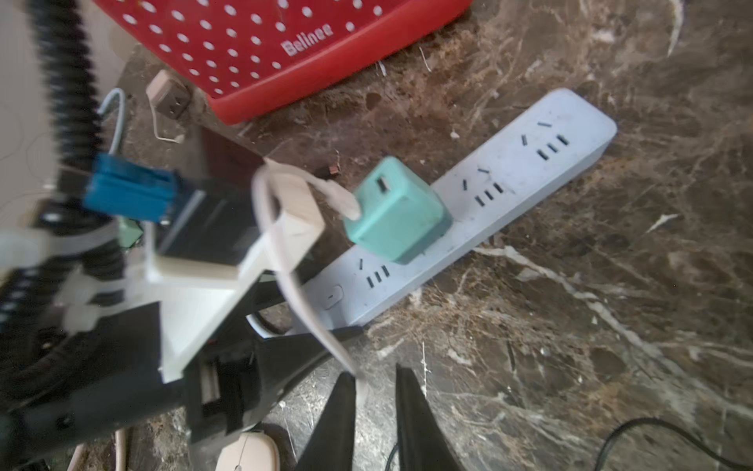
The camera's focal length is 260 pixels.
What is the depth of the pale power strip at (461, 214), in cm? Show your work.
Physical span ≈ 4.7 cm
Edges: (437, 181), (482, 241)
Span in pixels = √((482 - 437)² + (241 - 181)²) = 75 px
Distance = focal length · physical span / span in pixels = 260 · 4.7 / 75 = 16.3 cm
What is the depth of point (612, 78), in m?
0.180
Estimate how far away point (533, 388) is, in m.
0.160
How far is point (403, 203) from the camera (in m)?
0.125
